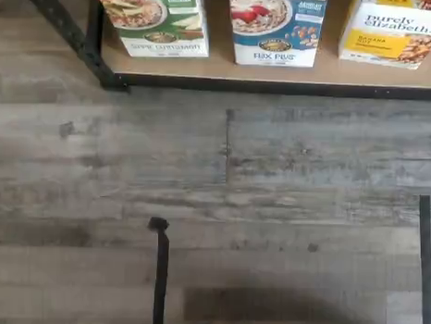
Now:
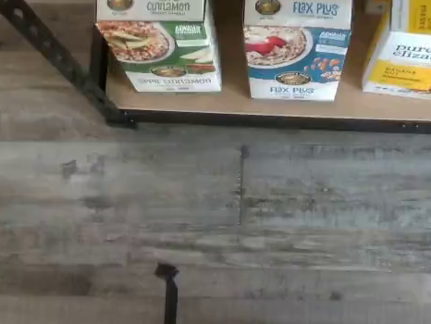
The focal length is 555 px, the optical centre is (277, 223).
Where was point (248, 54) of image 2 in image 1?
[233, 21]
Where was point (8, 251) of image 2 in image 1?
[11, 205]
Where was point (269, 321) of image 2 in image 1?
[253, 270]
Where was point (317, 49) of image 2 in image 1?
[297, 18]
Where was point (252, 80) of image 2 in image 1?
[237, 46]
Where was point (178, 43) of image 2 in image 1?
[171, 10]
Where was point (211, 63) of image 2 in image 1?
[200, 30]
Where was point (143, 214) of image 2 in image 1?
[136, 172]
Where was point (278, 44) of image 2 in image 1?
[261, 13]
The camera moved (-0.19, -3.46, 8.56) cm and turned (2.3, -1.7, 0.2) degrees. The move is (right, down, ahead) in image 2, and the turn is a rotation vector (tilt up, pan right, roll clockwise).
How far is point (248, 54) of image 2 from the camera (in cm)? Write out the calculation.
Same point in image 1: (233, 21)
Lens distortion: small
With the camera's turn undone = (233, 21) rotated by (-2.3, 1.7, -0.2) degrees = (249, 46)
Shift in y = 46 - 54 = -8 px, too small to triangulate
Depth: about 69.6 cm
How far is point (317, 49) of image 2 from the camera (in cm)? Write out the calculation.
Same point in image 1: (297, 18)
Lens distortion: small
With the camera's turn undone = (297, 18) rotated by (-2.3, 1.7, -0.2) degrees = (312, 43)
Shift in y = 43 - 49 = -6 px, too small to triangulate
Depth: about 68.1 cm
